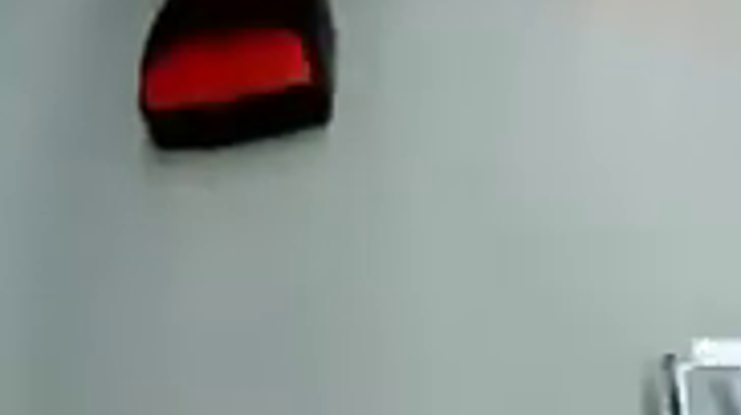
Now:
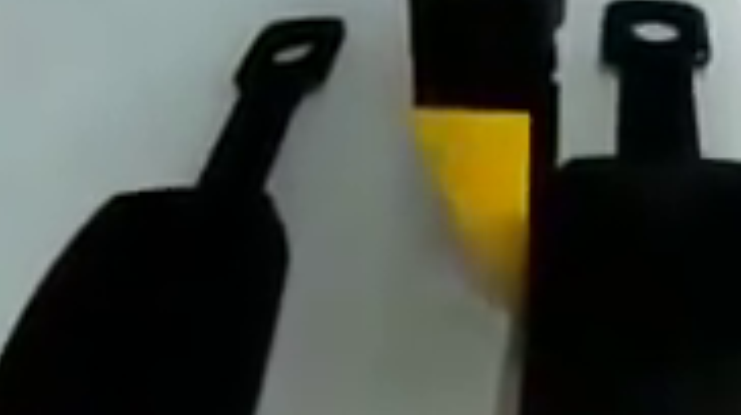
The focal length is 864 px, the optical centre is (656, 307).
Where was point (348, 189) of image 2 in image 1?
out of view
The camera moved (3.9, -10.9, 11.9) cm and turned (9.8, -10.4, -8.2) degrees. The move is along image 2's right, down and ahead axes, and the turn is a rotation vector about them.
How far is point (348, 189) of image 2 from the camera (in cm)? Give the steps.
Match in image 1: out of view, so can't triangulate
Depth: about 19.7 cm
